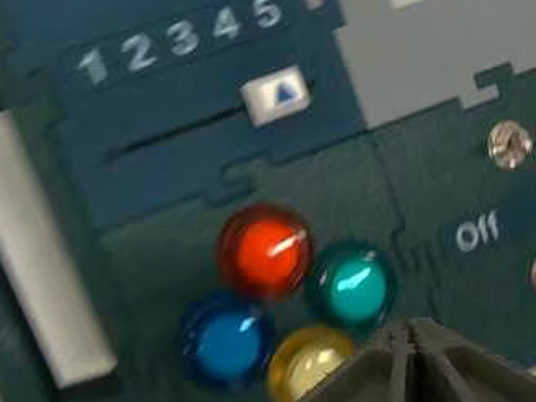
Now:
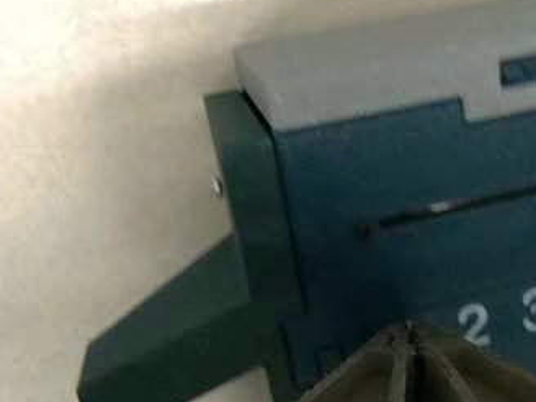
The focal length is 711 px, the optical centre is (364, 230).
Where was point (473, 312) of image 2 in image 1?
[136, 41]
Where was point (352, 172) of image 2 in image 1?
out of view
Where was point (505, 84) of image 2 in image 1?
out of view
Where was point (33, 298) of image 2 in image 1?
out of view
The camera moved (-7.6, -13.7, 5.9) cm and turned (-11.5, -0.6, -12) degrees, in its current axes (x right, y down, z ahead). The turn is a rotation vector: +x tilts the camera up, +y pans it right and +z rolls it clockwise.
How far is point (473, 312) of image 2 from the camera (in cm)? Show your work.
In image 1: (136, 41)
Lens distortion: small
Corrected for the turn = (136, 41) rotated by (11.5, 0.6, 12) degrees = (189, -169)
Disparity in y = -169 - 312 = -481 px
Pixels from centre = -169 - 230 = -399 px
Depth = (focal length * move down - pixels from centre * move ahead) / disparity = (711 * (-13.7) - (-399) * 5.9) / (-481) = (-9740.7 - (-2354.1)) / (-481) = -7386.6 / (-481) = 15.4 cm
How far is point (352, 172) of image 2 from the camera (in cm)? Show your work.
In image 1: out of view, so can't triangulate
Depth by eye ≈ 13.7 cm
